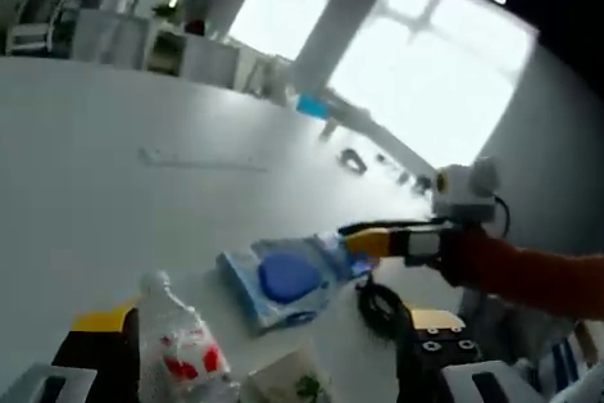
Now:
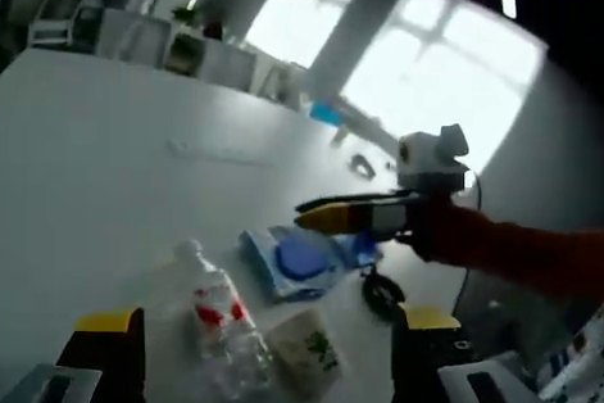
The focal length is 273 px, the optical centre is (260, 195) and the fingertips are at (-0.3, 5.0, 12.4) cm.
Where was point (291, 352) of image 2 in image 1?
[279, 397]
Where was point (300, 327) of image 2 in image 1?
[288, 370]
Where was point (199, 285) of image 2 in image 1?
[167, 331]
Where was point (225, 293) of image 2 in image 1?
[196, 339]
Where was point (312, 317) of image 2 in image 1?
[301, 356]
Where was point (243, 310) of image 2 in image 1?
[220, 357]
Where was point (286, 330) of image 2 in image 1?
[272, 374]
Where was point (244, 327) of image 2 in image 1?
[220, 378]
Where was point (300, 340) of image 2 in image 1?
[289, 385]
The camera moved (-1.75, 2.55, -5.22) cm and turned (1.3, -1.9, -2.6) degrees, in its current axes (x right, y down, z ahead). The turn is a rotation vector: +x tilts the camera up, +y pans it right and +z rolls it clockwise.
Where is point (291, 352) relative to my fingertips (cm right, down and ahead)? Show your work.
In image 1: (279, 397)
Lens distortion: too large to triangulate
Depth ≈ 23.9 cm
Right of the camera ≈ 3.1 cm
Down from the camera ≈ 15.7 cm
From the fingertips = (right, down, depth) - fingertips = (3.1, 15.7, 23.9) - (-0.3, 5.0, 12.4) = (3.4, 10.7, 11.5) cm
Between the fingers? no
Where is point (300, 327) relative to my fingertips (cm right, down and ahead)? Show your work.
In image 1: (288, 370)
Lens distortion: too large to triangulate
Depth ≈ 24.7 cm
Right of the camera ≈ 4.0 cm
Down from the camera ≈ 13.2 cm
From the fingertips = (right, down, depth) - fingertips = (4.0, 13.2, 24.7) - (-0.3, 5.0, 12.4) = (4.3, 8.2, 12.3) cm
Between the fingers? no
